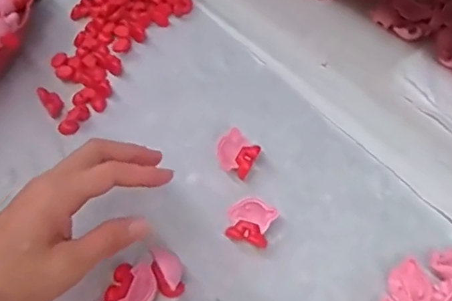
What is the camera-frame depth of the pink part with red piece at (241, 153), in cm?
43.9
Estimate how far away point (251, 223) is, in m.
0.392
